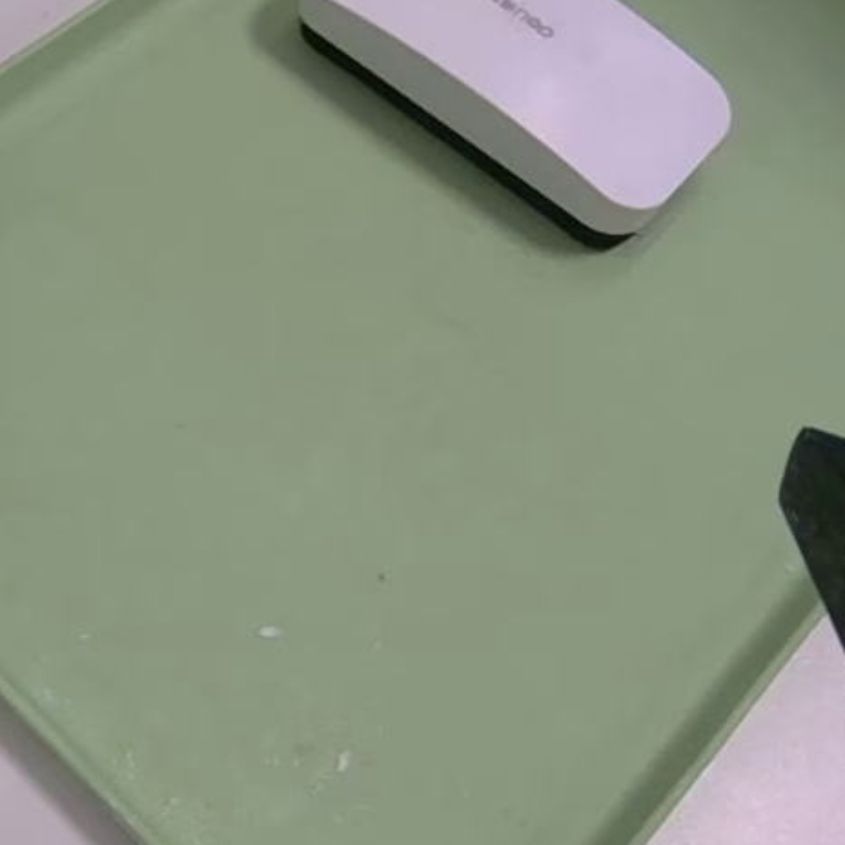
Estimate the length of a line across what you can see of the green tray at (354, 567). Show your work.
Real span ~ 26.9 cm
Opposite edges: (52, 38), (805, 626)
Span in pixels = sqrt((805 - 52)**2 + (626 - 38)**2) = 955 px
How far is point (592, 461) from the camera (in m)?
0.314
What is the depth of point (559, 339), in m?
0.329
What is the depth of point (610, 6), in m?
0.342
